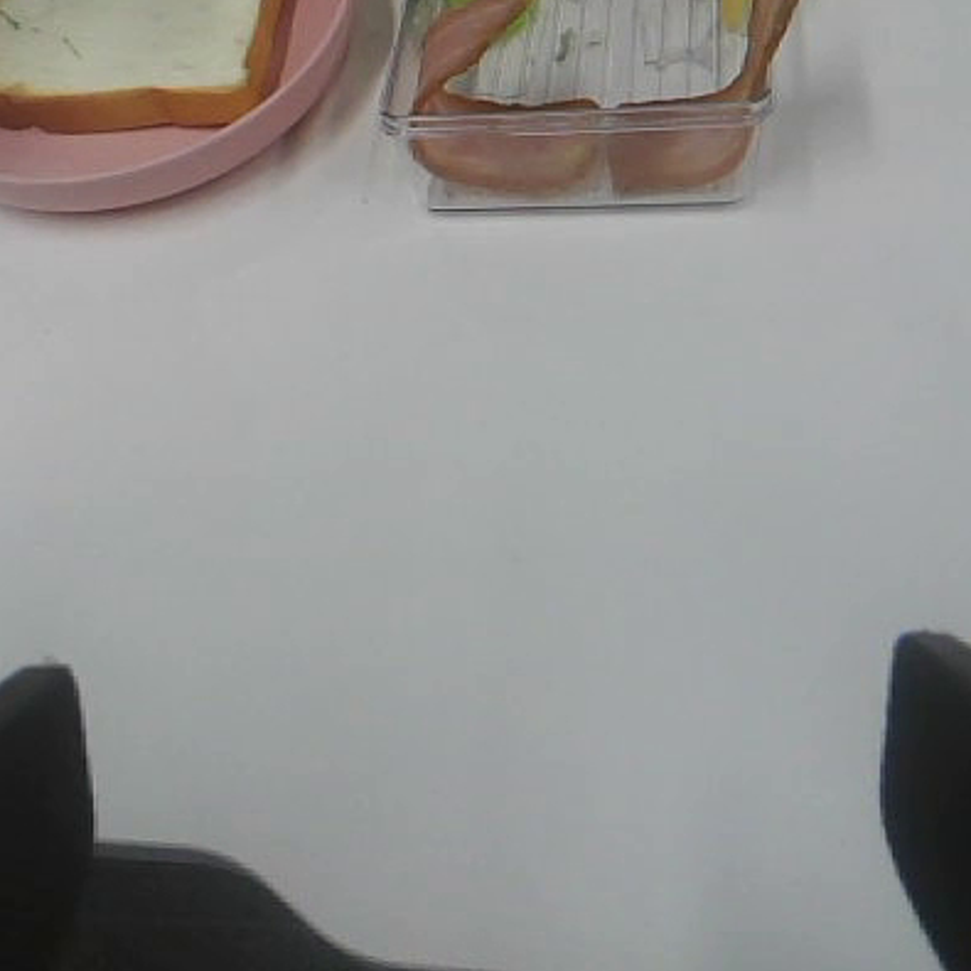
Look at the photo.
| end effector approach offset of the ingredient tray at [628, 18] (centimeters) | 42.2 |
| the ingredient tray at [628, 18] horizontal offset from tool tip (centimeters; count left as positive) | -7.4 |
